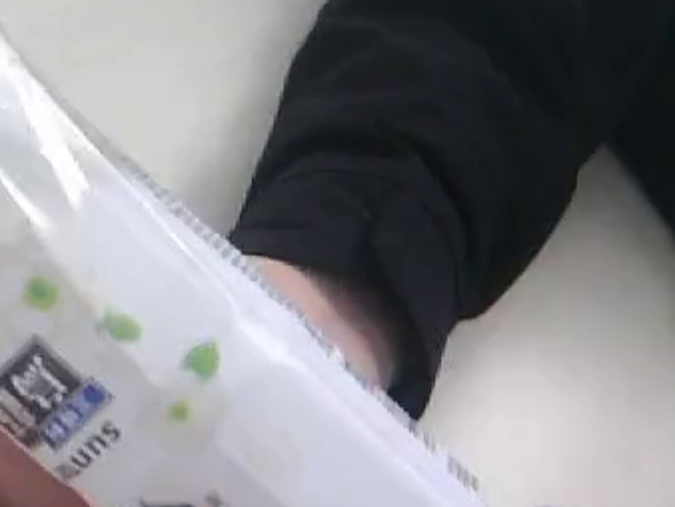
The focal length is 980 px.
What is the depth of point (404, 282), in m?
0.344
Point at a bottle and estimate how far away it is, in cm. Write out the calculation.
Position in the image: (62, 292)
Opposite edges: (70, 486), (262, 279)
Apparent span = sqrt((262 - 70)**2 + (486 - 279)**2) = 282 px
Actual span ~ 4.8 cm
Distance from the camera = focal length * actual span / apparent span = 980 * 4.8 / 282 = 16.7 cm
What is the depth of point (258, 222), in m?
0.338
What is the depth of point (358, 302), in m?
0.336
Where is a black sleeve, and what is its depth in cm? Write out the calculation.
Position in the image: (476, 52)
Opposite edges: (323, 11), (578, 164)
Apparent span = sqrt((578 - 323)**2 + (164 - 11)**2) = 297 px
Actual span ~ 12.9 cm
Distance from the camera = focal length * actual span / apparent span = 980 * 12.9 / 297 = 42.6 cm
